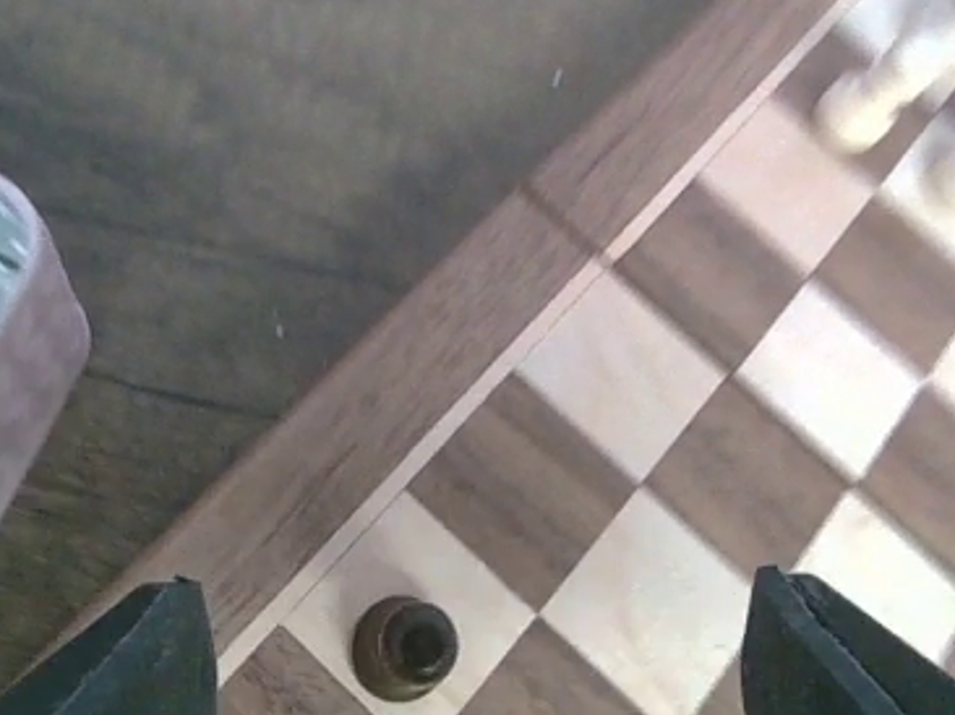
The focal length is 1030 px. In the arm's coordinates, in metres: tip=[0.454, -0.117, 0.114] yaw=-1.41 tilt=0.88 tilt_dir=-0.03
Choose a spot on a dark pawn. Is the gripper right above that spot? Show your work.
Dark pawn: at (403, 638)
Going straight down, the gripper lands at: (400, 668)
Gap right in the picture ≈ 0.001 m
Gap up in the picture ≈ 0.004 m
Picture right, in the arm's axes = (cos(yaw), sin(yaw)) = (cos(-1.41), sin(-1.41)) = (0.160, -0.987)
Picture up, in the arm's axes = (-sin(yaw), cos(yaw)) = (0.987, 0.160)
Move = gap right × picture right + gap up × picture up = 0.001 × (0.160, -0.987) + 0.004 × (0.987, 0.160) = (0.004, 0.000) m
Target = tip + move = (0.454, -0.117) + (0.004, 0.000) = (0.458, -0.117) m
Distance to move = √(0.004² + 0.000²) = 0.004 m
Lined up (within 0.02 m)? 0.004 < 0.02, so yes
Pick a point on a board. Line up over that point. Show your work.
Board: at (721, 350)
Going straight down, the gripper lands at: (400, 668)
Gap right in the picture ≈ 0.064 m
Gap up in the picture ≈ 0.058 m
Picture right, in the arm's axes = (cos(yaw), sin(yaw)) = (cos(-1.41), sin(-1.41)) = (0.160, -0.987)
Picture up, in the arm's axes = (-sin(yaw), cos(yaw)) = (0.987, 0.160)
Move = gap right × picture right + gap up × picture up = 0.064 × (0.160, -0.987) + 0.058 × (0.987, 0.160) = (0.067, -0.054) m
Target = tip + move = (0.454, -0.117) + (0.067, -0.054) = (0.521, -0.171) m
Distance to move = √(0.067² + (-0.054)²) = 0.086 m
Lined up before the move (within 0.02 m)? 0.086 ≥ 0.02, so no
